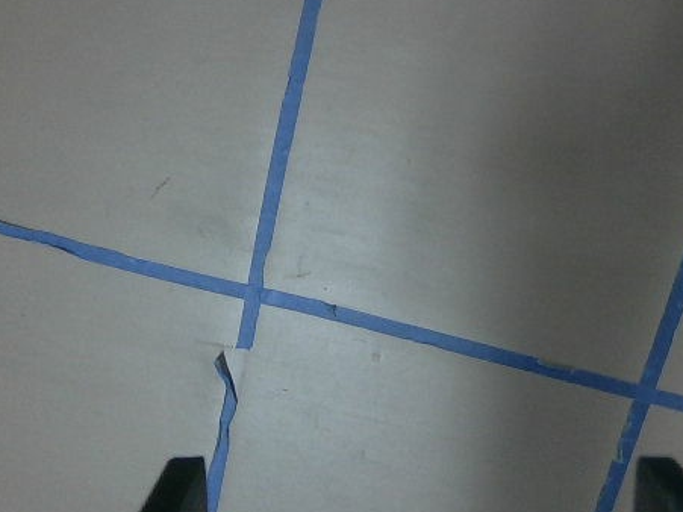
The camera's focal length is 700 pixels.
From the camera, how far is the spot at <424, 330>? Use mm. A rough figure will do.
425

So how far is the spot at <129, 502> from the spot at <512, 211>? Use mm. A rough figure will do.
320

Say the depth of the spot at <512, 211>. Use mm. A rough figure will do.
400

